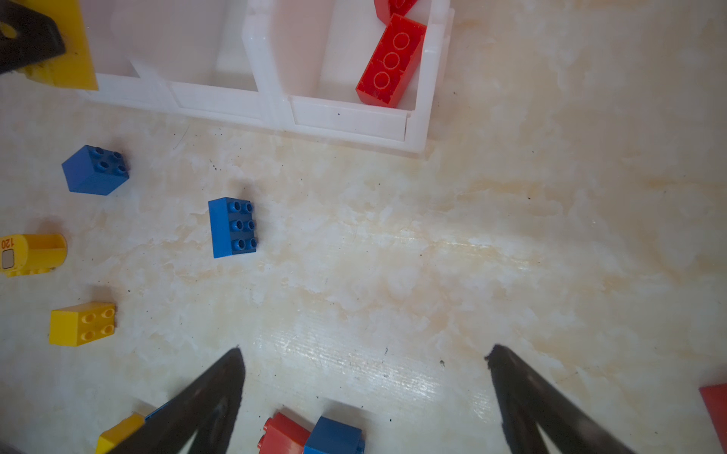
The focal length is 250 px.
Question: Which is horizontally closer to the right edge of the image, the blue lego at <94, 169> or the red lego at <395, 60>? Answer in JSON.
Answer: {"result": "the red lego"}

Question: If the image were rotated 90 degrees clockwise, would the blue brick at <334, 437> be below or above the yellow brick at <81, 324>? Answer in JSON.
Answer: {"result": "below"}

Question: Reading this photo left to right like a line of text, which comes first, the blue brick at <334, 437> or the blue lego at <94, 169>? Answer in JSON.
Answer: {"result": "the blue lego"}

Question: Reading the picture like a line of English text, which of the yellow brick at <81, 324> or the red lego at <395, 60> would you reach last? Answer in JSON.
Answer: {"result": "the red lego"}

